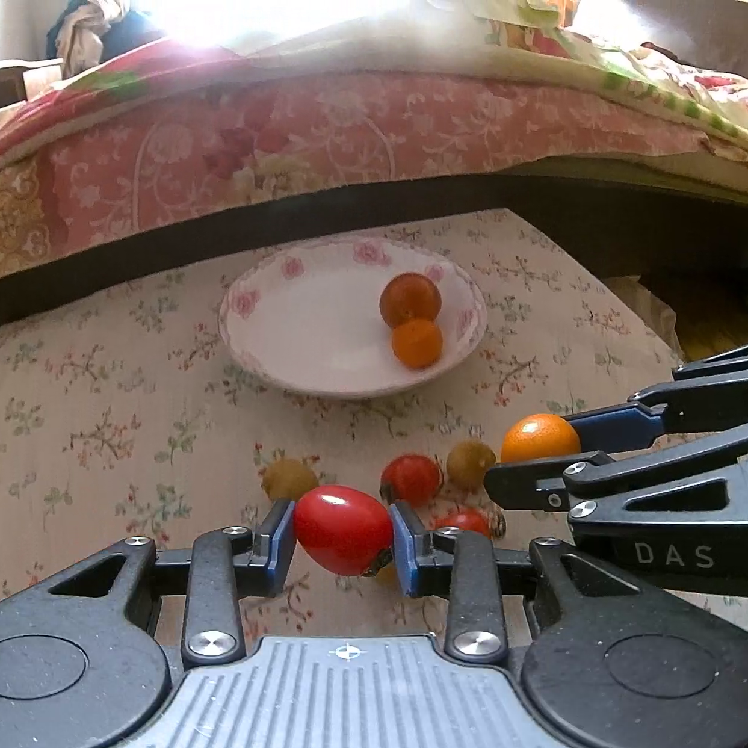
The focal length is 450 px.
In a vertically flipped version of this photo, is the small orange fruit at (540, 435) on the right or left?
Right.
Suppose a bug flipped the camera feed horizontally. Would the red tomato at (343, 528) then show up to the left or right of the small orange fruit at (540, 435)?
Right.
